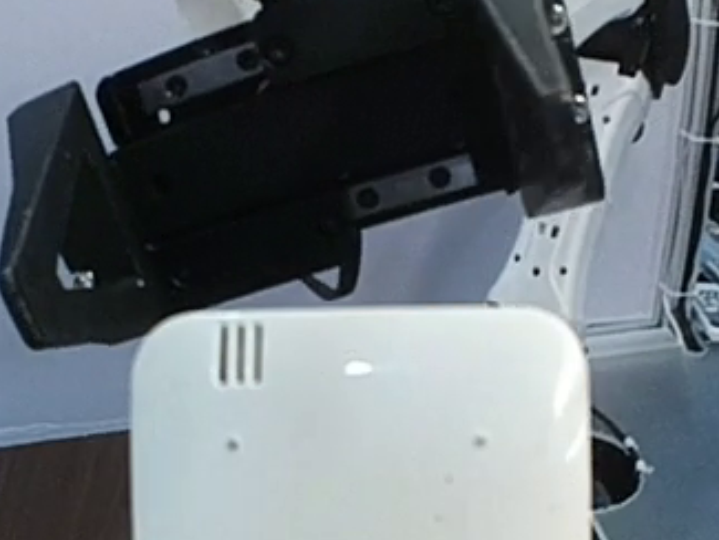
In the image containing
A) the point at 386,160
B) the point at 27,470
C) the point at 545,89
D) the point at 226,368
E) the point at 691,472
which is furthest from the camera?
the point at 27,470

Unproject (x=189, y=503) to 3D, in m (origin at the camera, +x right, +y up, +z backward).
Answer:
(-0.020, -0.026, -0.081)

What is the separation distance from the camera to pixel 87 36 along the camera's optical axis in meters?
0.569

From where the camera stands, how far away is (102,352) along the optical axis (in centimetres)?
68.6

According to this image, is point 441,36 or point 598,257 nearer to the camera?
point 441,36

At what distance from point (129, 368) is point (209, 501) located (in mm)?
651

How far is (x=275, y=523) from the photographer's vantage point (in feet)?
0.262

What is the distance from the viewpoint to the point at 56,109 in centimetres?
15.0

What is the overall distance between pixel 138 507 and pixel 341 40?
0.418ft

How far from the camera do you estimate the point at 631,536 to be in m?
0.505

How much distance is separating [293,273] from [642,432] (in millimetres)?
517

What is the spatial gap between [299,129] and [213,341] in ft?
0.354

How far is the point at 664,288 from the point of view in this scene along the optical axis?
0.755 m

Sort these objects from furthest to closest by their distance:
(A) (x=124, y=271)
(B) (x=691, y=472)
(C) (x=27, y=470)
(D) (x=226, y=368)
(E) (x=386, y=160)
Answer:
(C) (x=27, y=470) → (B) (x=691, y=472) → (E) (x=386, y=160) → (A) (x=124, y=271) → (D) (x=226, y=368)

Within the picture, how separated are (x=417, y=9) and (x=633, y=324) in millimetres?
671

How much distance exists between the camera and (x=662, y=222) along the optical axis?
729 mm

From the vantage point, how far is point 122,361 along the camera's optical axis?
693mm

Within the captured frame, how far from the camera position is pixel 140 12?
22.35 inches

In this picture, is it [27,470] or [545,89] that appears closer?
[545,89]

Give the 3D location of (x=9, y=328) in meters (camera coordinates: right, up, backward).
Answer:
(-0.335, -0.048, -0.661)

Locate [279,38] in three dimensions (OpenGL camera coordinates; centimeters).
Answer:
(-1.9, 5.7, -17.6)

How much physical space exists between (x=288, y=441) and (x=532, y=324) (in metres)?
0.031

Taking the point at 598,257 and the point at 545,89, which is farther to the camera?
the point at 598,257
